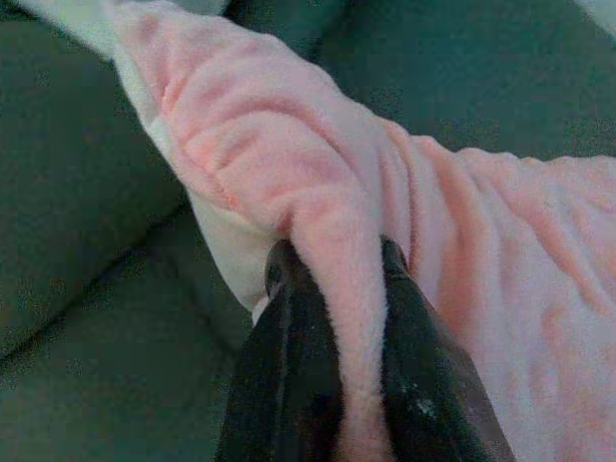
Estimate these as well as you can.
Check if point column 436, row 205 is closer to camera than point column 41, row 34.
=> yep
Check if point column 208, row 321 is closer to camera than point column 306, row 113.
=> nope
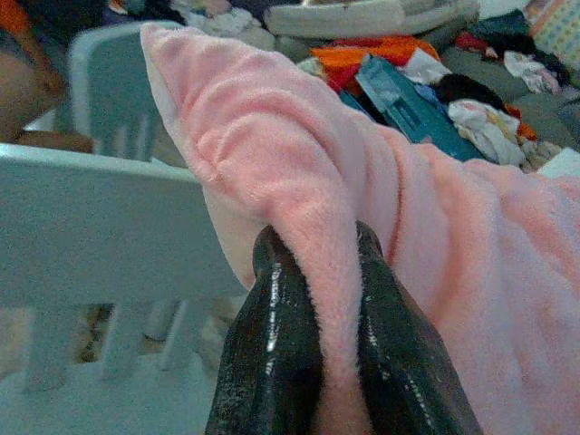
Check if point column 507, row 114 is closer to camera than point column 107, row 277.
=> nope
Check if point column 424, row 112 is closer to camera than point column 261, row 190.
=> nope
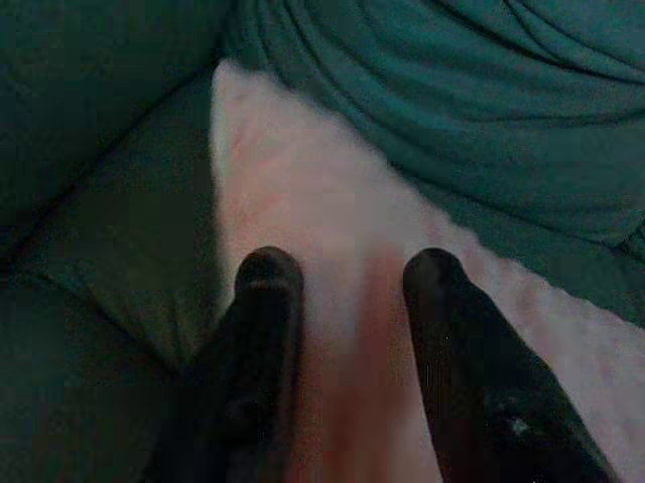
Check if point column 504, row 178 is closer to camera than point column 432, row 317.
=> nope
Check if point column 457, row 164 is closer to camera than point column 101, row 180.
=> nope
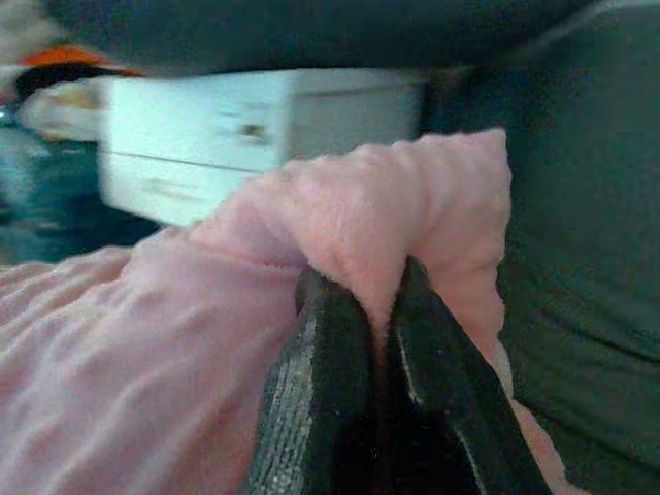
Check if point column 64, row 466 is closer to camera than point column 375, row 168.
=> yep
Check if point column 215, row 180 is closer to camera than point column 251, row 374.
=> nope
